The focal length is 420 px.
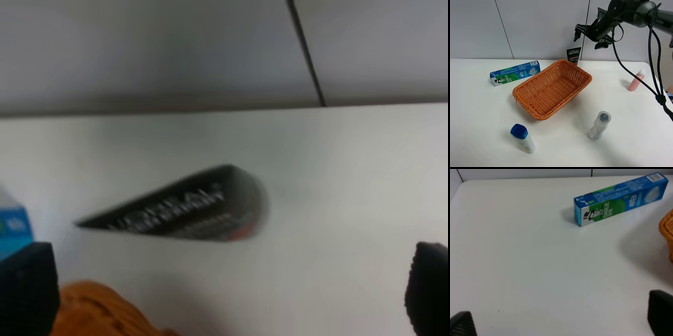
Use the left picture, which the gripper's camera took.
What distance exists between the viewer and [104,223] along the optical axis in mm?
188

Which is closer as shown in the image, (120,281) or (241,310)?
(241,310)

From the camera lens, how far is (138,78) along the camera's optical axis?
0.287 metres

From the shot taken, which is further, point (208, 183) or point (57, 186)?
point (57, 186)

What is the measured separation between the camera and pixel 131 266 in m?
0.317

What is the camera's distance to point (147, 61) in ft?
0.853

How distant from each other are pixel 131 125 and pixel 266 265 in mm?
148

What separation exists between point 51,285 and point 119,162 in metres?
0.229

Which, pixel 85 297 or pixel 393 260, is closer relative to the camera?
pixel 85 297

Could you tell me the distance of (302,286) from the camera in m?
0.273

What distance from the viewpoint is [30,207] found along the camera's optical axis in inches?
13.91

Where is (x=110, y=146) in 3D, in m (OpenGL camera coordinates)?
(-0.088, 0.019, -0.333)

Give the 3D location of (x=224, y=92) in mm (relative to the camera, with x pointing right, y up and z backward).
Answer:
(2, 55, -298)

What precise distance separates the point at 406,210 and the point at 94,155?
0.231 metres

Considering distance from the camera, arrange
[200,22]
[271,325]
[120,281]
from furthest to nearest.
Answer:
[120,281], [271,325], [200,22]

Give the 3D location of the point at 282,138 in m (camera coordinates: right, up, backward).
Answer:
(0.041, 0.022, -0.287)

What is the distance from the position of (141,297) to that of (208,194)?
0.162 meters

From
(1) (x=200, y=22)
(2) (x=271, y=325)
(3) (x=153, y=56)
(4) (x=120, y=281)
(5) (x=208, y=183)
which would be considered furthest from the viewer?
(4) (x=120, y=281)

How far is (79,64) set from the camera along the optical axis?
0.272 meters

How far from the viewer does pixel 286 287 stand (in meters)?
0.276

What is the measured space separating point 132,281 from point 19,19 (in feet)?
0.626

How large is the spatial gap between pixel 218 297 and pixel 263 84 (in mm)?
148

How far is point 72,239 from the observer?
1.107 feet
